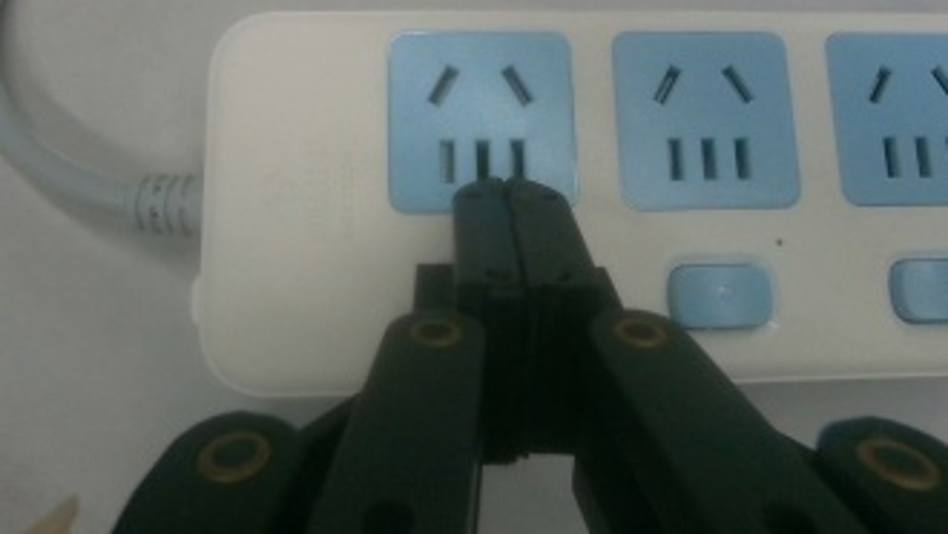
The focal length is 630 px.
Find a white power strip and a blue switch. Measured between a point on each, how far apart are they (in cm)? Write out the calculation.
White power strip: pixel (857, 254), depth ≈ 11.2 cm
Blue switch: pixel (940, 288), depth ≈ 11.1 cm
Gap across the image ≈ 1.5 cm
Depth gap = 11.2 - 11.1 = 0.1 cm
Distance = sqrt(gap across the image^2 + depth gap^2) = sqrt(1.5^2 + 0.1^2) = 1.5 cm
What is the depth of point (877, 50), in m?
0.119
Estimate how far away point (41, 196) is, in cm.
13.5
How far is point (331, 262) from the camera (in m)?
0.108
